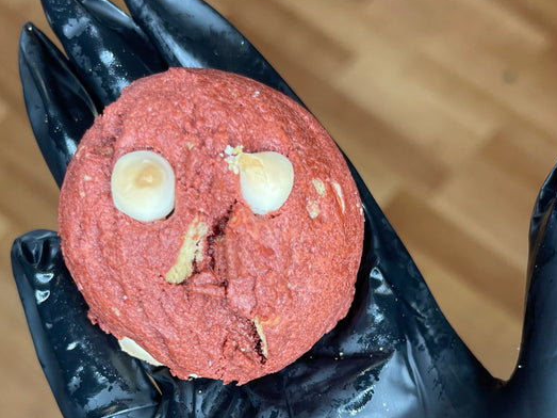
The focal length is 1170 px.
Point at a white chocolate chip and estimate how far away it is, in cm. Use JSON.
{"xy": [144, 186], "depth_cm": 23.1}
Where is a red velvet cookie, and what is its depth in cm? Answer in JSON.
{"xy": [212, 225], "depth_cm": 24.0}
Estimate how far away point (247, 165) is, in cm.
23.4
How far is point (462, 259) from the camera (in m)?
0.349
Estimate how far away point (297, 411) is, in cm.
28.7
